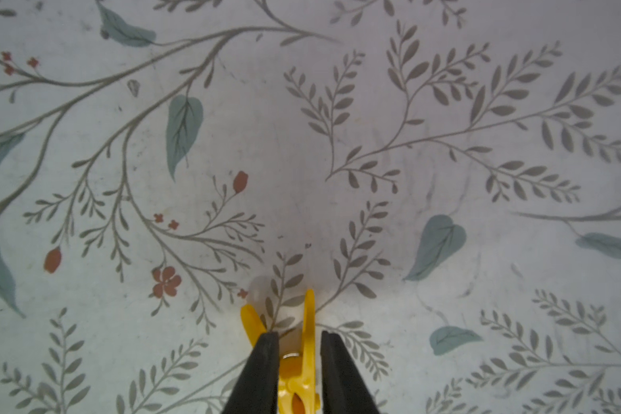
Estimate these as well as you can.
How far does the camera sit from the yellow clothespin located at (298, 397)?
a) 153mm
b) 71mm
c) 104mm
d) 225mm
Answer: c) 104mm
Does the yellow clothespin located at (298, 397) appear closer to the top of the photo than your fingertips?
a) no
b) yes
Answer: a) no
